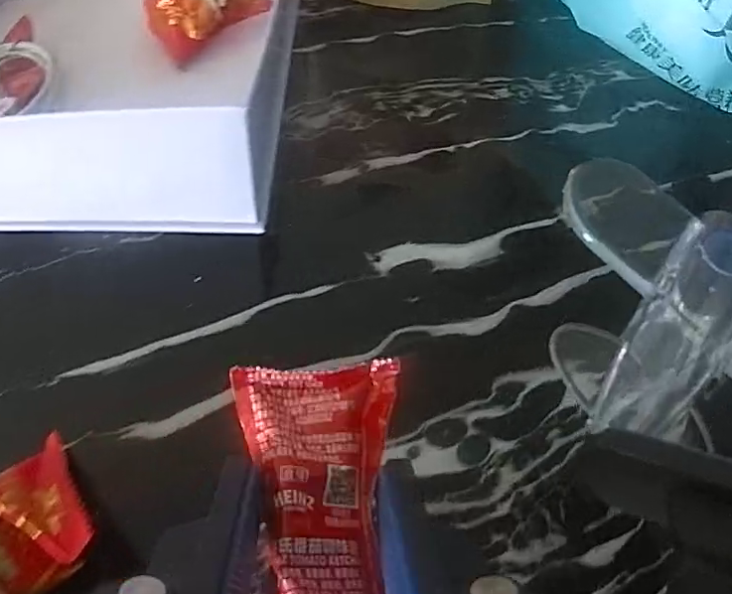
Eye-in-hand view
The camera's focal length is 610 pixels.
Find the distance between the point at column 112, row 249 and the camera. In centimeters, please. 21.5 cm.
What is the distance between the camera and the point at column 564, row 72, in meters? 0.304 m.
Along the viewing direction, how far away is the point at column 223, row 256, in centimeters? 21.6 cm.
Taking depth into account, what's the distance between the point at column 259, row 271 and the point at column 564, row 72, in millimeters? 206 mm.
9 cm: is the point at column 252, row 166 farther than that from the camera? Yes.
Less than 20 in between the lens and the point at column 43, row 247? Yes.
